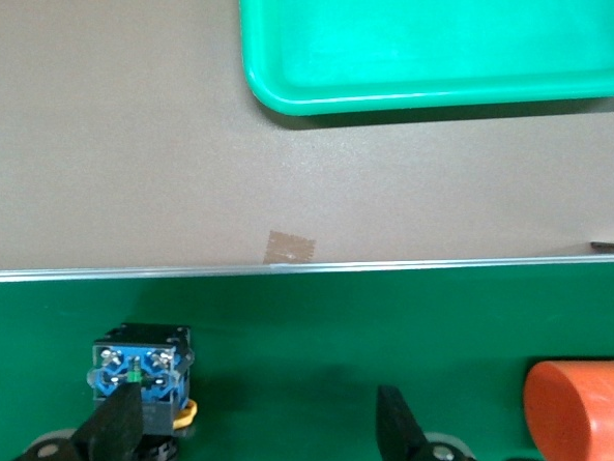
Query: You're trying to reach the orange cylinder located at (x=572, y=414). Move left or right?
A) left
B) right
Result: B)
